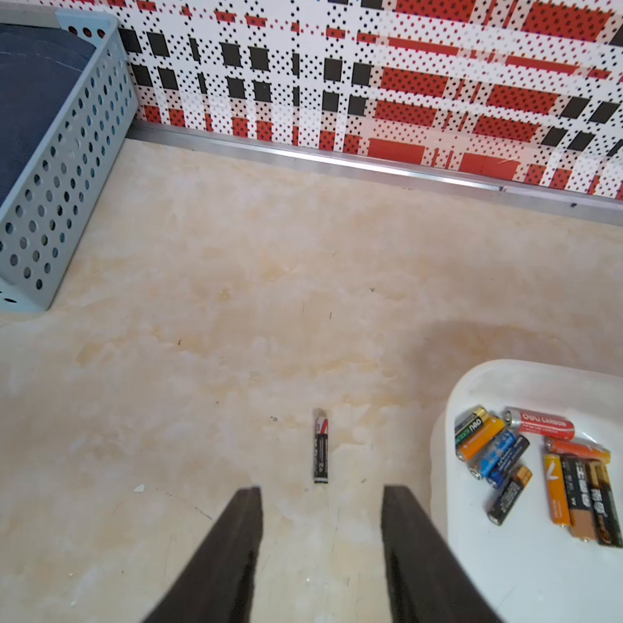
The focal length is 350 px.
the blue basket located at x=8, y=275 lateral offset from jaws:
left 22.4 centimetres
